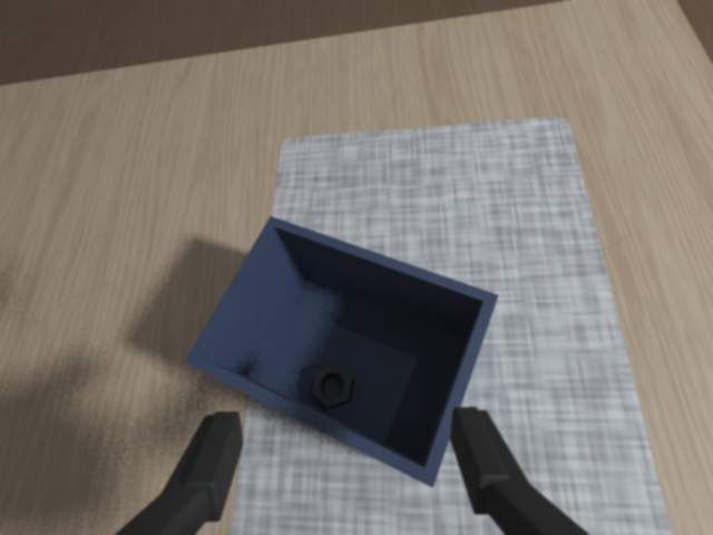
What's the depth to the point at (556, 59), in millimeters? Just the number.
298

What's the distance to the bin at (354, 328) from the camera position, in millimeters? Just the number.
232

How far does the point at (601, 348) lie from the point of view of this shot, in millimeters? Just the number.
212

